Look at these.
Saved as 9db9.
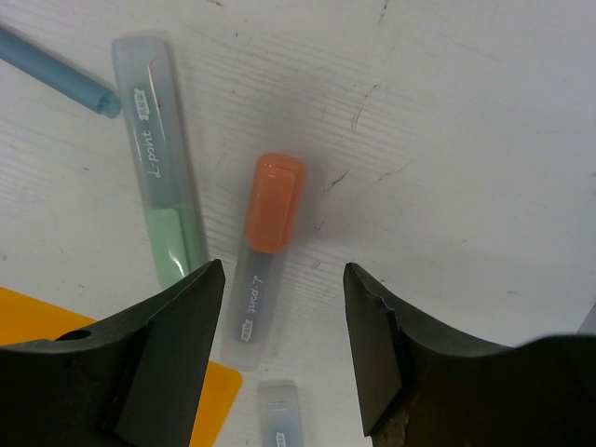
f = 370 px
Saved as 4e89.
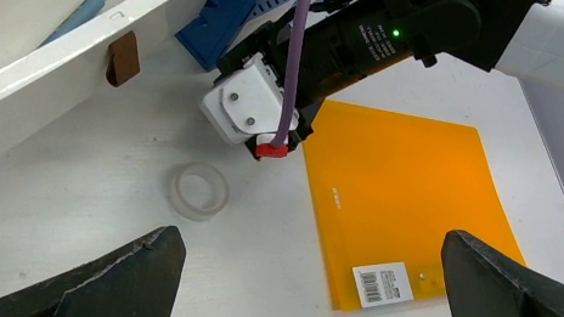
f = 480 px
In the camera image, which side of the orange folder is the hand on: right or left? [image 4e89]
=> left
